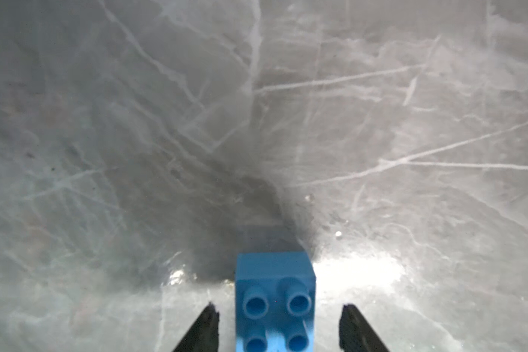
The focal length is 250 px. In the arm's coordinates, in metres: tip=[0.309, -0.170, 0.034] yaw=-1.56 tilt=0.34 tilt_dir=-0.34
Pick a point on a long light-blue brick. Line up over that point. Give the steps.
Long light-blue brick: at (274, 322)
Going straight down, the gripper lands at: (284, 317)
Error right in the picture ≈ -0.003 m
Error up in the picture ≈ -0.001 m
Picture right, in the arm's axes = (cos(yaw), sin(yaw)) = (cos(-1.56), sin(-1.56)) = (0.011, -1.000)
Picture up, in the arm's axes = (-sin(yaw), cos(yaw)) = (1.000, 0.011)
Move = error right * picture right + error up * picture up = -0.003 * (0.011, -1.000) + (-0.001) * (1.000, 0.011) = (-0.001, 0.003) m
Target = tip + move = (0.309, -0.170) + (-0.001, 0.003) = (0.308, -0.167) m
Length of the move = sqrt((-0.001)^2 + 0.003^2) = 0.003 m
Lined up before moving (within 0.02 m)? 0.003 < 0.02, so yes
